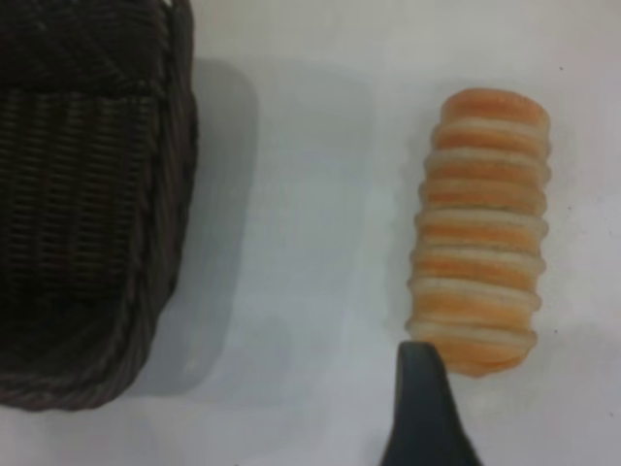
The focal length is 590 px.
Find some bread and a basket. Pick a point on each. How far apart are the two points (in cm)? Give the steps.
Bread: pixel (483, 228), depth: about 27.9 cm
Basket: pixel (87, 194), depth: about 35.6 cm
Difference in the image plane: about 21.5 cm
Depth difference = 35.6 - 27.9 = 7.7 cm
Straight-line distance = sqrt(difference in the image plane^2 + depth difference^2) = sqrt(21.5^2 + 7.7^2) = 22.8 cm
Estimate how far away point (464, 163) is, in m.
0.29
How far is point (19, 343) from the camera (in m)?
0.28
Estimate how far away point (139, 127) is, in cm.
36.0
